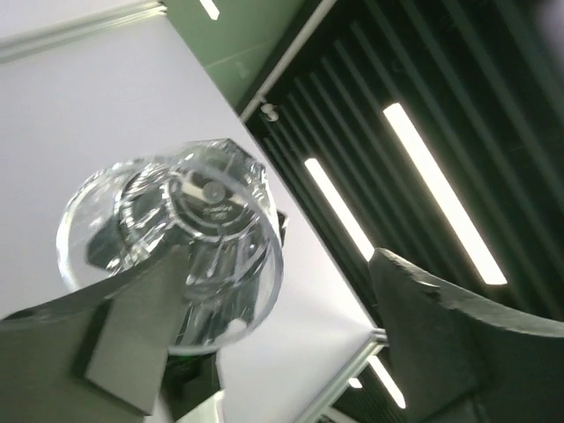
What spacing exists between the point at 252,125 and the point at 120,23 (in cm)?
229.3

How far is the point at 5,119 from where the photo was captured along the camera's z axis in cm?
67.9

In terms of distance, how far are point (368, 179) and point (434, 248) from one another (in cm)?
66.5

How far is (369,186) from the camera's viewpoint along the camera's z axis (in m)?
2.454

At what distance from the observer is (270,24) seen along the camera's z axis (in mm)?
2060

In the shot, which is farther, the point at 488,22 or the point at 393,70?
the point at 393,70

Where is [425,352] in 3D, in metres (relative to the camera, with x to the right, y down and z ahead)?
(0.041, 0.039, 0.098)

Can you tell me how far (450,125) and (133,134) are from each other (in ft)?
4.919

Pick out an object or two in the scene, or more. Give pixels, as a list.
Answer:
- glass [224,257]

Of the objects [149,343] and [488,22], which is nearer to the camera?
[149,343]

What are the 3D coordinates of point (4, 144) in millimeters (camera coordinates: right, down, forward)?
(-551, -138, 672)

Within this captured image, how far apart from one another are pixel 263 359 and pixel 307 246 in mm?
294

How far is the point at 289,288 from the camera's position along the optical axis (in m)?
0.852

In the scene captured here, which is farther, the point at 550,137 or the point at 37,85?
the point at 550,137

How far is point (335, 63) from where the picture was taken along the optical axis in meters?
2.037

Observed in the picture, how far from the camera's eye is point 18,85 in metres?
0.697

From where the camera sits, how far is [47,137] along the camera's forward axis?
70.3 cm

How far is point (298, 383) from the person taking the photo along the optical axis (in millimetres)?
825
